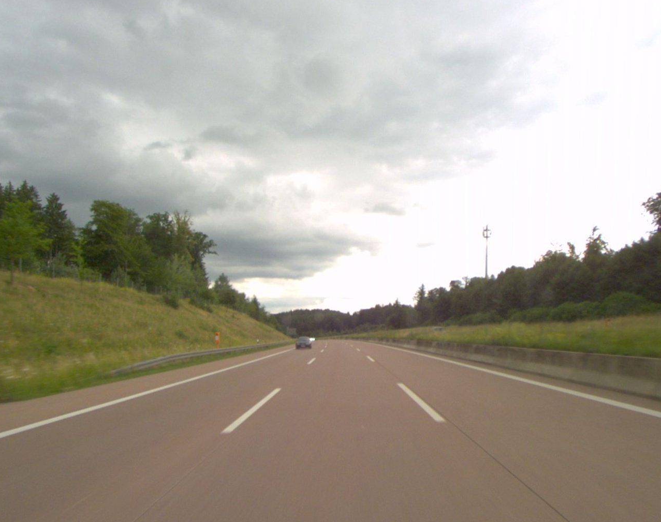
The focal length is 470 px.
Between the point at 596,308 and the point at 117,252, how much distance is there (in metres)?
72.4

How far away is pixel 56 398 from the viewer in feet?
45.7

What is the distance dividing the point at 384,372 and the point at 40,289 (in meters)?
28.4

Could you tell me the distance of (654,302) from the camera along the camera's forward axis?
53.2m

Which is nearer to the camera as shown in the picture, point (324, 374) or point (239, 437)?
point (239, 437)

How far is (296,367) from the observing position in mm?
23023

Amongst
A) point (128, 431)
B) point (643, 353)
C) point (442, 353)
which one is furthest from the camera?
point (442, 353)

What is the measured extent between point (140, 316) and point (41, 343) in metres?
19.4

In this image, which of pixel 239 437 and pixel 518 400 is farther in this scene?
pixel 518 400

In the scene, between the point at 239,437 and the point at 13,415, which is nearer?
the point at 239,437

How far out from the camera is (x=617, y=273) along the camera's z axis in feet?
225

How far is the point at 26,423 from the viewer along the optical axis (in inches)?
382

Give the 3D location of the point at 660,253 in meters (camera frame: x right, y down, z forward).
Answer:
(44.25, -0.75, 62.30)

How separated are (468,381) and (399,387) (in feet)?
8.69

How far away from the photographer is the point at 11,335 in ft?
74.0

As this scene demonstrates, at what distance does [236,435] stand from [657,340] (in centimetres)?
1055

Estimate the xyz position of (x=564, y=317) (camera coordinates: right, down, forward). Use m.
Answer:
(37.01, 9.06, 72.08)

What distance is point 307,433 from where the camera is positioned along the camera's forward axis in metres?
7.58

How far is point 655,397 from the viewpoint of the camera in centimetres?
888

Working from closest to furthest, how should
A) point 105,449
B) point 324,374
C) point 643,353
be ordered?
point 105,449, point 643,353, point 324,374

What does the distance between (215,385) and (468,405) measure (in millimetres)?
9347

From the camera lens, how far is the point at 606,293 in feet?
231

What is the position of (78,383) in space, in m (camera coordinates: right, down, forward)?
(-8.45, 4.17, 15.74)
